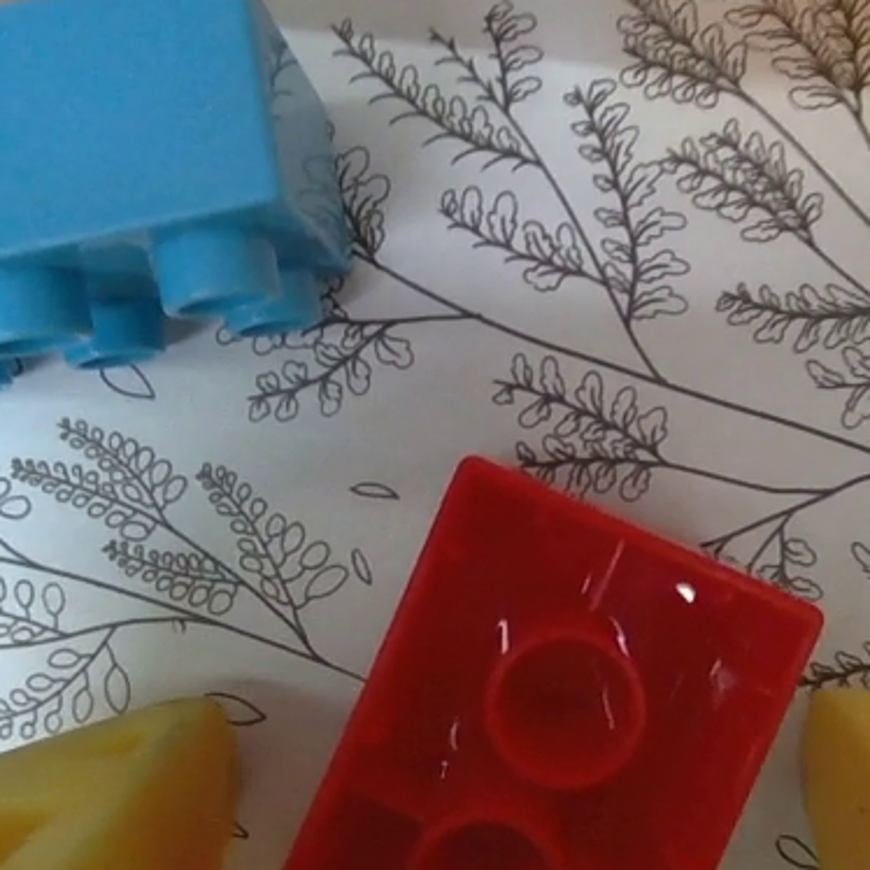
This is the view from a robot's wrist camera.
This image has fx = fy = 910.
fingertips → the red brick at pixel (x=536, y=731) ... 1.6 cm
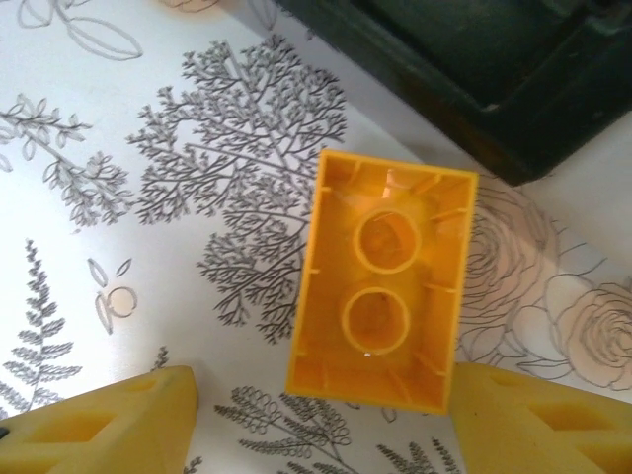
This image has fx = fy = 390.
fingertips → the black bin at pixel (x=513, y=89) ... 7.4 cm
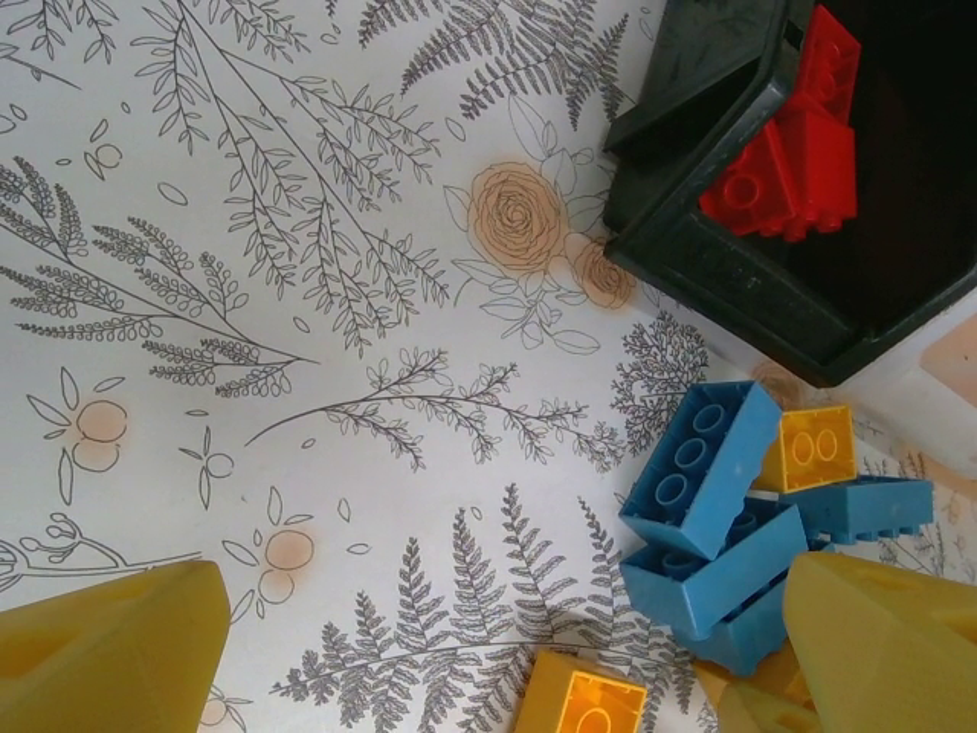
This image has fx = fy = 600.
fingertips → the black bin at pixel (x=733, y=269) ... 14.9 cm
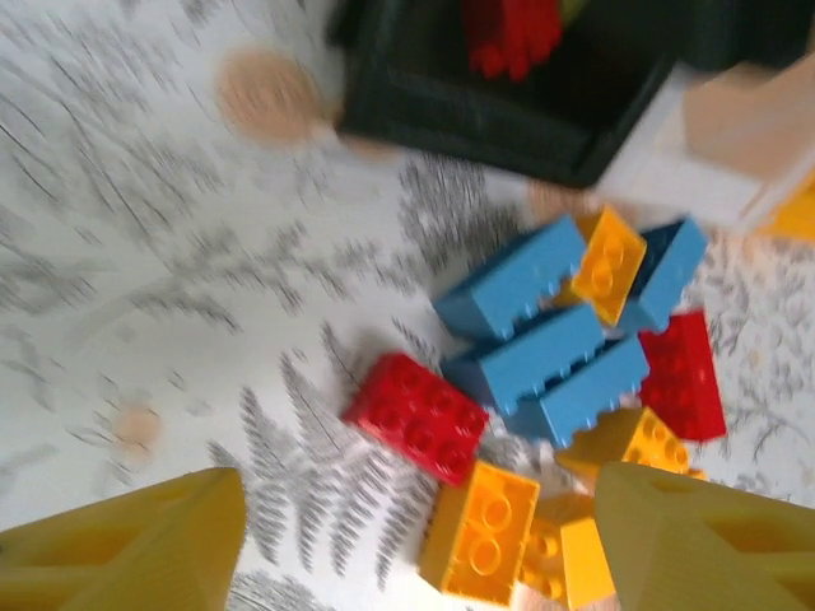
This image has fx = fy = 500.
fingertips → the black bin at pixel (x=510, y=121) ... 14.9 cm
